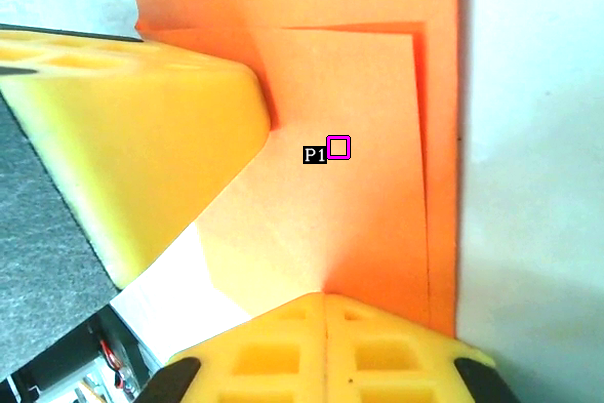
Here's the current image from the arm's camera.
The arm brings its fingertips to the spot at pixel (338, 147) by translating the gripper 0.001m to the right, 0.043m up and 0.002m back.
